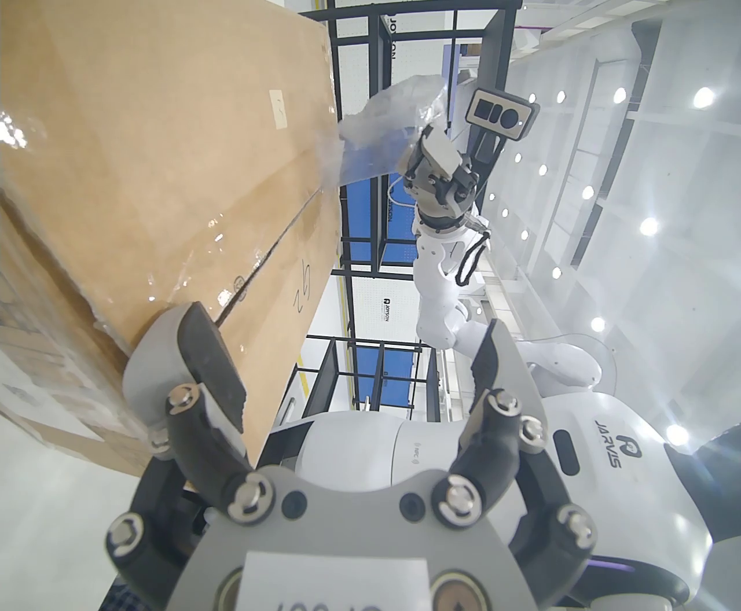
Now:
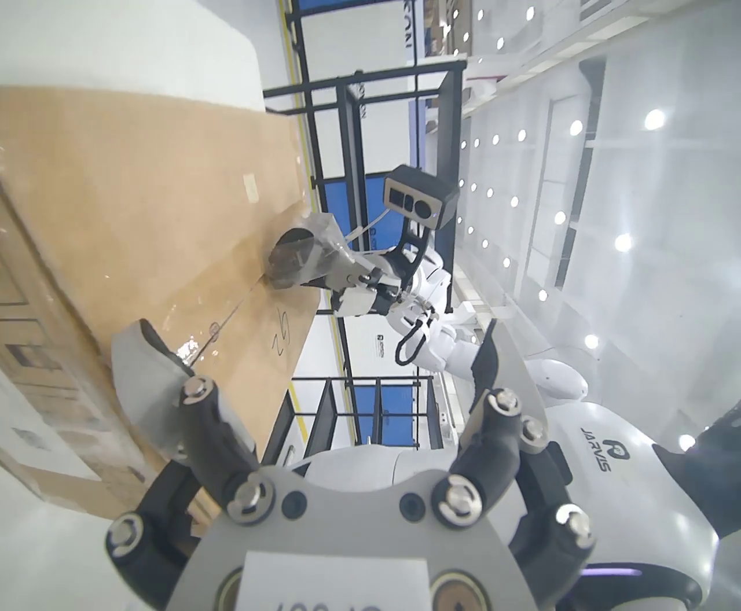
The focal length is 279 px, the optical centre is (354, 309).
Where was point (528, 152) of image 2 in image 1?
[565, 117]
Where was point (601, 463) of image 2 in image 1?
[612, 459]
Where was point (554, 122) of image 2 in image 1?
[597, 87]
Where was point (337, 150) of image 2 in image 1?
[361, 95]
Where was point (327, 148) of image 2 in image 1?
[348, 92]
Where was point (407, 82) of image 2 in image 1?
[444, 20]
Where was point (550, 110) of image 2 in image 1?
[594, 72]
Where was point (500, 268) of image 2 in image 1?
[517, 240]
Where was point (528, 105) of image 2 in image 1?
[572, 63]
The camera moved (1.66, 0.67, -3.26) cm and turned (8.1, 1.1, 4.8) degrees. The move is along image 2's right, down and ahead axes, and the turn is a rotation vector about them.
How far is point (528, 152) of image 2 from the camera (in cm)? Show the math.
Same point in image 1: (565, 117)
Lens distortion: too large to triangulate
Depth ≈ 462.0 cm
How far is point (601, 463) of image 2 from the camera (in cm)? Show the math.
Same point in image 1: (612, 459)
Lens distortion: too large to triangulate
Depth ≈ 35.2 cm
